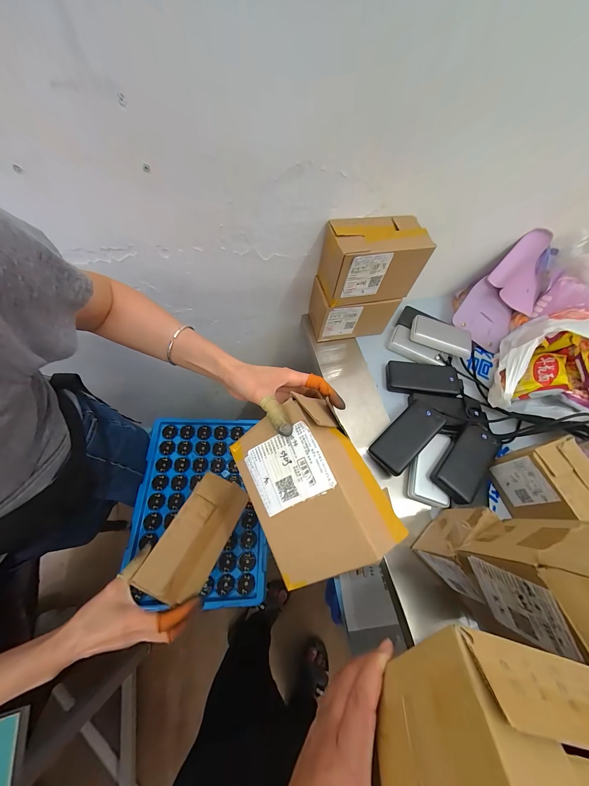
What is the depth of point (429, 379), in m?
0.582
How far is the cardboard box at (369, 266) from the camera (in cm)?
51.5
